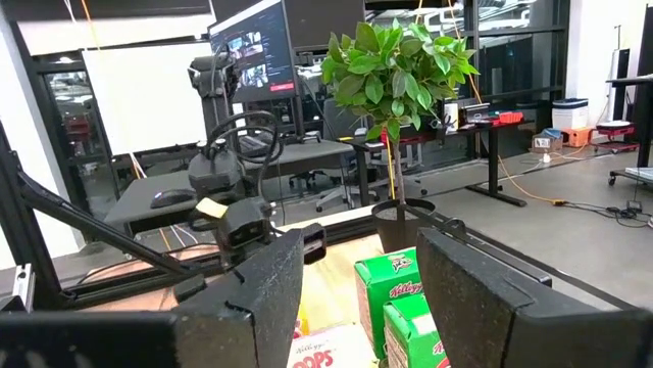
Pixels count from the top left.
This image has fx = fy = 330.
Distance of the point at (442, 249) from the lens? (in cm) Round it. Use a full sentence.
The camera is separated from the point at (442, 249) by 9 cm.
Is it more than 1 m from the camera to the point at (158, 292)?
nope
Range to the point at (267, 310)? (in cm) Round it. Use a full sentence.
The z-distance from the camera to the point at (267, 310) is 7 cm.
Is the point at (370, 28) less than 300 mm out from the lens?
nope
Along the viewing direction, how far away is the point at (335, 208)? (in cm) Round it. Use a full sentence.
The point at (335, 208) is at a depth of 344 cm.
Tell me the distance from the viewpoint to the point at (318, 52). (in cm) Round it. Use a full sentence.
From the lens, the point at (318, 52) is about 350 cm away.
